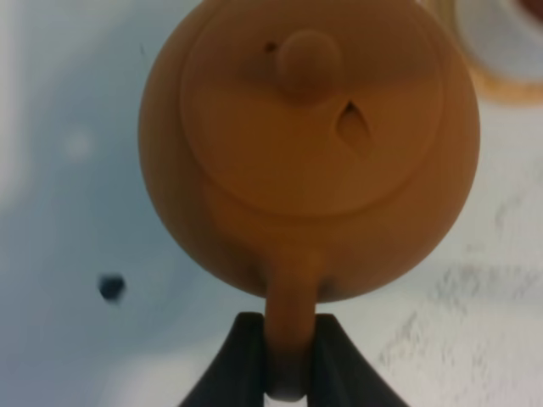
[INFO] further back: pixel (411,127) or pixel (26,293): pixel (26,293)
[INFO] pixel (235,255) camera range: 109mm
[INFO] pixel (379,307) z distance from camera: 199mm
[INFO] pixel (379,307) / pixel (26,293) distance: 136mm
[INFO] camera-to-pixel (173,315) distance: 199mm
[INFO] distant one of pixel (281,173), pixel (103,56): pixel (103,56)
